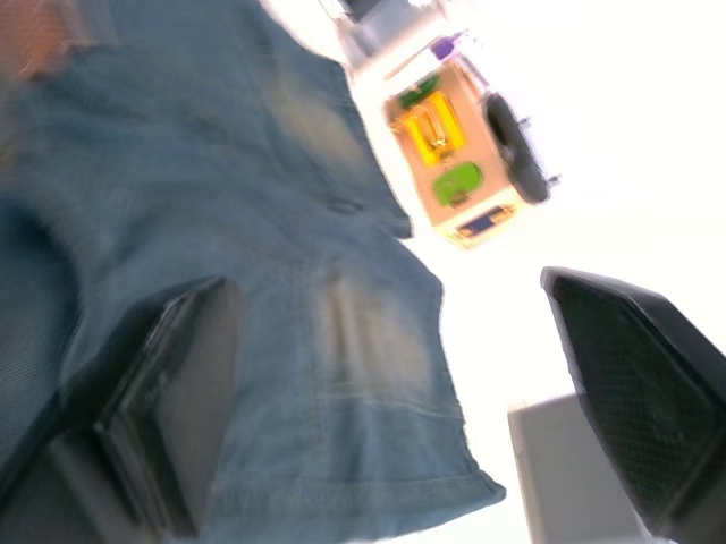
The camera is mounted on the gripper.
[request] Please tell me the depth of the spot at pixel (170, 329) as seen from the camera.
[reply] 70 mm.
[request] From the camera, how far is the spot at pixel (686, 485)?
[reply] 63 mm.
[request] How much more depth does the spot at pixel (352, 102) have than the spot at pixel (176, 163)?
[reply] 352 mm.
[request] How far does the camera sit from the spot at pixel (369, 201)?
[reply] 495 mm.
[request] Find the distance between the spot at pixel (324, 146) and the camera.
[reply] 481 mm.
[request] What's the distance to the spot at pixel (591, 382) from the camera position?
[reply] 84 mm.
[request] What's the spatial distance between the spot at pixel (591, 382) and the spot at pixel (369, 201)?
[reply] 424 mm.
